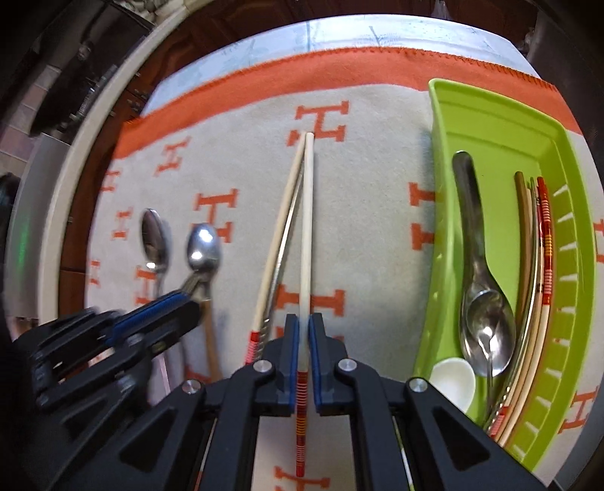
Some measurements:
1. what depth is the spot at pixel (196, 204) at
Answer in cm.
18.3 centimeters
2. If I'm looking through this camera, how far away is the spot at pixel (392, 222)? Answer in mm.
131 millimeters
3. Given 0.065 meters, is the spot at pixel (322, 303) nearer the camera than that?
no
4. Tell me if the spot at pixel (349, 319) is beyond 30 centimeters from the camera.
no
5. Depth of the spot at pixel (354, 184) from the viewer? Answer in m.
0.141 meters
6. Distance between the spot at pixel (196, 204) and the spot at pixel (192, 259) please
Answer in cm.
5.5 centimeters
